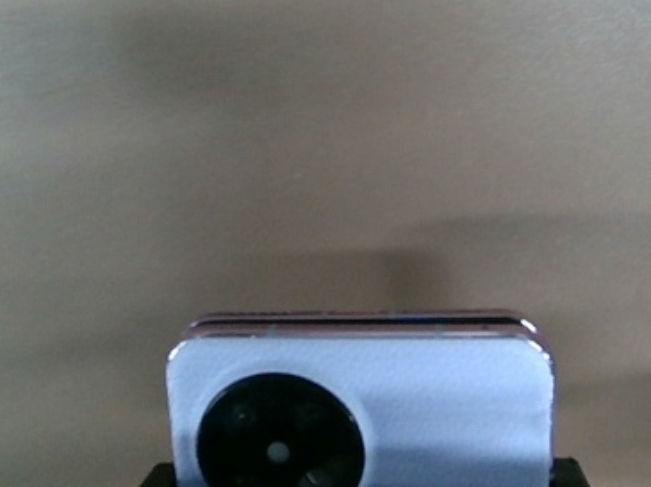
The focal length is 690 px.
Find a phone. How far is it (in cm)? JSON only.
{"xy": [362, 457], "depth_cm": 13.1}
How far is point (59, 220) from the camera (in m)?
0.198
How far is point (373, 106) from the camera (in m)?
0.186
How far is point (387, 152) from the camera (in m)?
0.190
